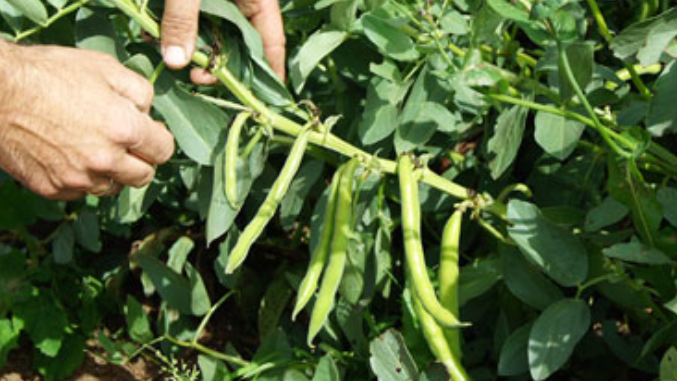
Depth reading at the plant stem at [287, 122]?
130 cm

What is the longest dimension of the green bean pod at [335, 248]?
13 cm

